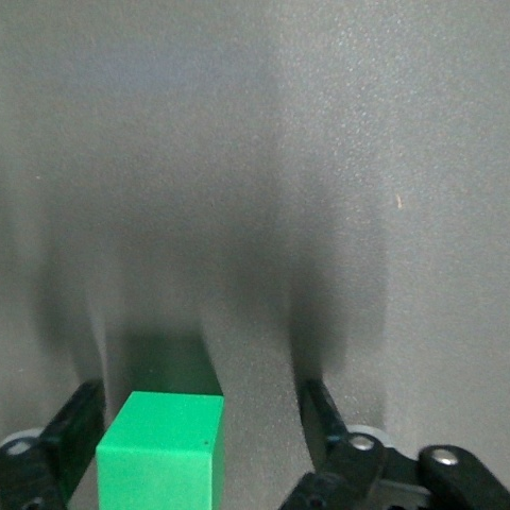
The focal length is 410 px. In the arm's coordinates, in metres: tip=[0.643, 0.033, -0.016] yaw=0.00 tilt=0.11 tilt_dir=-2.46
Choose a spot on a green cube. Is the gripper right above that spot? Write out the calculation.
Green cube: pixel (164, 452)
Going straight down, the gripper lands at: (202, 415)
Offset right in the image ~ -0.005 m
Offset up in the image ~ 0.013 m, ignoring height (the point only appears below the landing spot because of the viewpoint)
Image right, in the arm's axes = (cos(yaw), sin(yaw)) = (cos(0.00), sin(0.00)) = (1.000, 0.000)
Image up, in the arm's axes = (-sin(yaw), cos(yaw)) = (0.000, 1.000)
Move = offset right * image right + offset up * image up = -0.005 * (1.000, 0.000) + 0.013 * (0.000, 1.000) = (-0.005, 0.013) m
New position = tip + move = (0.643, 0.033) + (-0.005, 0.013) = (0.638, 0.046) m
Length of the move = sqrt((-0.005)**2 + 0.013**2) = 0.014 m
Lined up (within 0.02 m)? 0.014 < 0.02, so yes
